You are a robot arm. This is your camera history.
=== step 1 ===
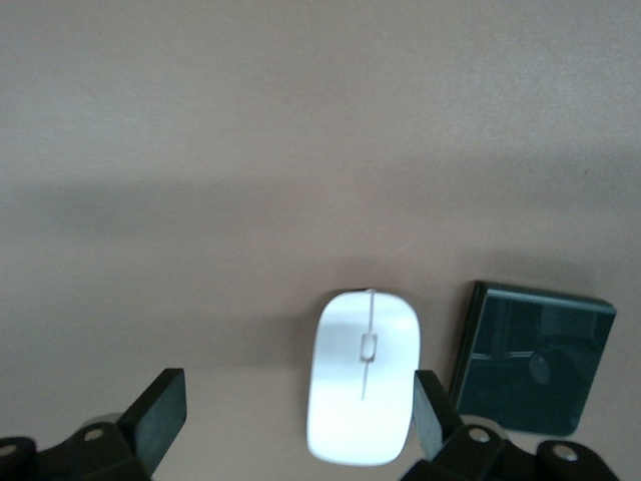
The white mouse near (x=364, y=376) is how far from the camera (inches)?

about 8.7 inches

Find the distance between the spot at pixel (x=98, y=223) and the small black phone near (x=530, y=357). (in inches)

about 10.0 inches

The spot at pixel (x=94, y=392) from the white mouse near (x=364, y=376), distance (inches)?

about 6.7 inches

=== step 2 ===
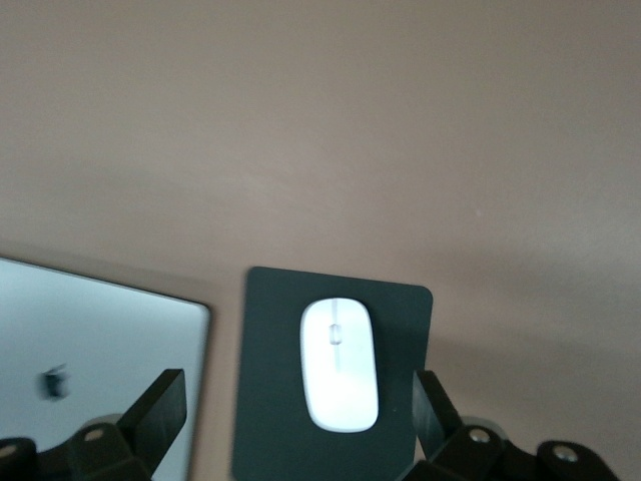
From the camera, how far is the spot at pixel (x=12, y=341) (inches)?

about 15.2 inches

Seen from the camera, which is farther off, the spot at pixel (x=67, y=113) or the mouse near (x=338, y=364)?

the spot at pixel (x=67, y=113)

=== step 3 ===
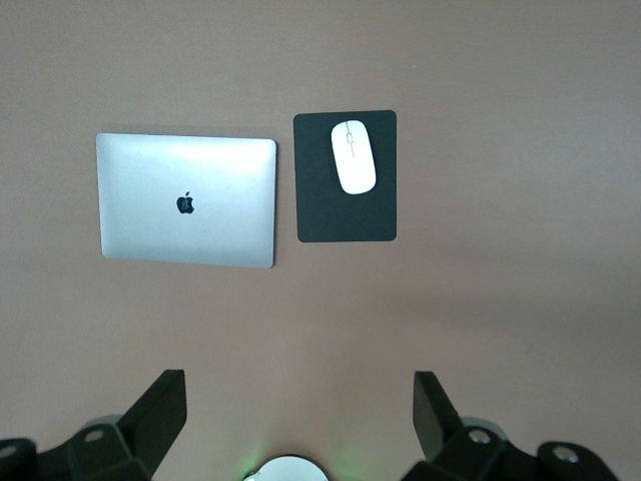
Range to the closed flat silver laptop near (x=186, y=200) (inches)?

about 25.6 inches

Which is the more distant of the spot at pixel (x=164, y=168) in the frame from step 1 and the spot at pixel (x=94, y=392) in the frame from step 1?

the spot at pixel (x=94, y=392) in the frame from step 1

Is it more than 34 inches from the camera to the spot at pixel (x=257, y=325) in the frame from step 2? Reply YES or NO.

NO

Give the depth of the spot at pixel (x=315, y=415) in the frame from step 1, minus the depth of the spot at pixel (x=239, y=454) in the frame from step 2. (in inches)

-5.0 inches

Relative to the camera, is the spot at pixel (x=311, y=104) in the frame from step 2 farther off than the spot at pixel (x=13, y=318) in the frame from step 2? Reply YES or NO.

NO

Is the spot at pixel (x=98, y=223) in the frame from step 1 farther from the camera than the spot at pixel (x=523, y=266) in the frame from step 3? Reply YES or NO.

NO

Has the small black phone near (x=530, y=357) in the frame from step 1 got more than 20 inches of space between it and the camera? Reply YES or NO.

NO

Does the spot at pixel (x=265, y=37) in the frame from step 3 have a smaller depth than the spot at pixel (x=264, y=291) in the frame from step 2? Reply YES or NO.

NO

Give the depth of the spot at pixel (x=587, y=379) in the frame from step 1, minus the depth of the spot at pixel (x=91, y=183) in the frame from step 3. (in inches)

-17.6 inches

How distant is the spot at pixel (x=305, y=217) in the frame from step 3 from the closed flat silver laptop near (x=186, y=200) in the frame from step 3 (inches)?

about 8.0 inches

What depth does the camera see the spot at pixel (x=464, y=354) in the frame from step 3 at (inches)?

about 26.4 inches

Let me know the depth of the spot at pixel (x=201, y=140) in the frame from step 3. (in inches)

about 24.9 inches

